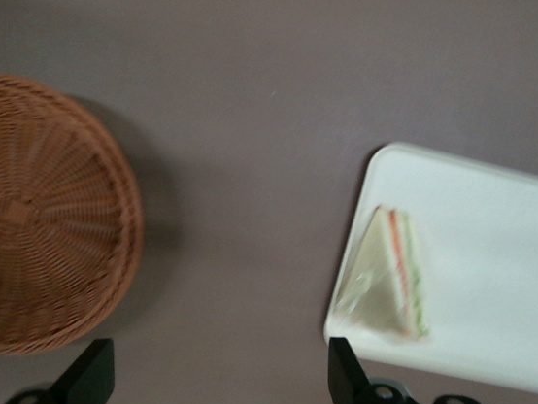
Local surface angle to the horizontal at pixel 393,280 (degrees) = 0
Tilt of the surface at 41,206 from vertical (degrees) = 88
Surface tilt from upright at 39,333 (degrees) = 43
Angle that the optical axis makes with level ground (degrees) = 82
